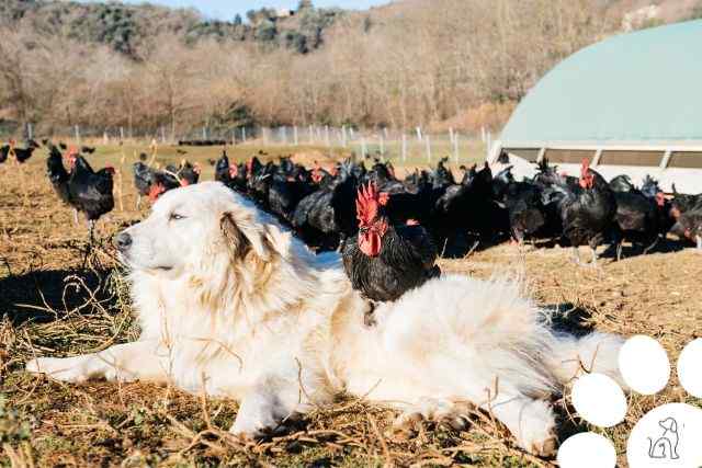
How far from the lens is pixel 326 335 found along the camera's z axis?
3.93 m

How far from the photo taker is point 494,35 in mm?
77938

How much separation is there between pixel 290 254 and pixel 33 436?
1786mm

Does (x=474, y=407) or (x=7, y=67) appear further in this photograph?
(x=7, y=67)

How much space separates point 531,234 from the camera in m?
10.7

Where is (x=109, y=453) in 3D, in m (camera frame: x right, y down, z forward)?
(-1.21, 1.09, 2.99)

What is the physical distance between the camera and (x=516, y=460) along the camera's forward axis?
292 centimetres

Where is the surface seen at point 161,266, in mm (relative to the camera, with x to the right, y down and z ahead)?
(-1202, 209, 3816)

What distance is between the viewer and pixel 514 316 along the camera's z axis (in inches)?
144

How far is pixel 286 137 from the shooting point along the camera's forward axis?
62.1m

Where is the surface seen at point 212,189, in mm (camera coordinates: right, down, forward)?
(-927, -300, 4012)

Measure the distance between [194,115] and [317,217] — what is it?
64.2m

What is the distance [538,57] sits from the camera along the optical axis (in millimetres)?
65188

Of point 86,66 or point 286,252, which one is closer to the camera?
point 286,252

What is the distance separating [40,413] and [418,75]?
71.9m

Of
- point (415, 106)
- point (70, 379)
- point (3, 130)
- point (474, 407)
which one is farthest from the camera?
point (415, 106)

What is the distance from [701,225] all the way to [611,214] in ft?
6.70

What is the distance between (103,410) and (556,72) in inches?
908

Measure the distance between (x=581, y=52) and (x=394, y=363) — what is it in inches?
912

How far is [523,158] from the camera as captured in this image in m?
19.9

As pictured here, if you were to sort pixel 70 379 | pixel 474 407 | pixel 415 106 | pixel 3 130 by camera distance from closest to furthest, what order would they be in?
1. pixel 474 407
2. pixel 70 379
3. pixel 3 130
4. pixel 415 106

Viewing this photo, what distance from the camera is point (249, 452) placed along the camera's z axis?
2906 millimetres

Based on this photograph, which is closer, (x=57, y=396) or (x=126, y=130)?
(x=57, y=396)
